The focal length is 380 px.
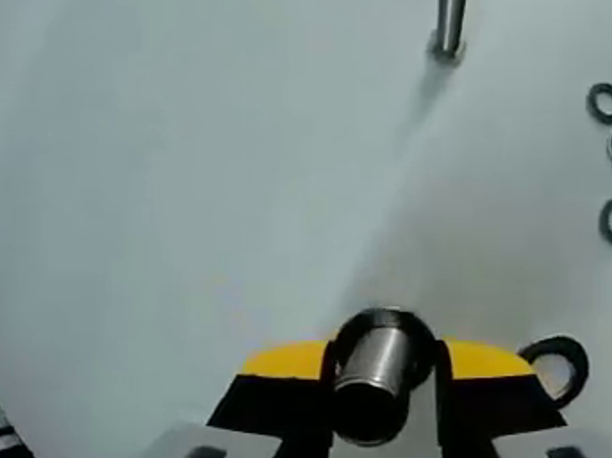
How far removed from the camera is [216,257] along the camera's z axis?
0.547ft

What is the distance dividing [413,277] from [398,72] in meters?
0.09

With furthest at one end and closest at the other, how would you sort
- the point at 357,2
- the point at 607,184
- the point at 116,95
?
the point at 116,95
the point at 357,2
the point at 607,184

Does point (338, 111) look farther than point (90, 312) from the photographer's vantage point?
No

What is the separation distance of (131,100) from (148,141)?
0.102 feet

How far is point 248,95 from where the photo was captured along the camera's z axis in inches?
6.47

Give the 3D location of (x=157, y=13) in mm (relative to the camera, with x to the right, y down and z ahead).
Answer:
(-95, -122, 186)

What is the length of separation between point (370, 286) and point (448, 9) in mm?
107

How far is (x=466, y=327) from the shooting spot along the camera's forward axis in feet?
0.44

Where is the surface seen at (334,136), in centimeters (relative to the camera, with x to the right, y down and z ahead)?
(1.1, -3.8, 15.2)

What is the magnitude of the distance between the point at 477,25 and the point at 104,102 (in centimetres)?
20.7

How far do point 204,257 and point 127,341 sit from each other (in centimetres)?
7.4

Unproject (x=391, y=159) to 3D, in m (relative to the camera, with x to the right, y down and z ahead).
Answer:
(0.034, -0.027, 0.144)

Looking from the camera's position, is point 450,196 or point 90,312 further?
point 90,312

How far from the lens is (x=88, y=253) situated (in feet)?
0.64

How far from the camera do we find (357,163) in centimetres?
14.8

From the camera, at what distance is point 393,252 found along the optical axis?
5.66 inches

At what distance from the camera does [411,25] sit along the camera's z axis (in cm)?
14.2

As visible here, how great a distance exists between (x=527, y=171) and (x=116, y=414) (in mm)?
254

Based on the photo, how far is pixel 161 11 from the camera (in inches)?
7.31

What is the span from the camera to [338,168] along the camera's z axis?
151 mm

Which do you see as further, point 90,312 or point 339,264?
point 90,312

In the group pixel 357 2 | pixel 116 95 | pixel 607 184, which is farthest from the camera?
pixel 116 95
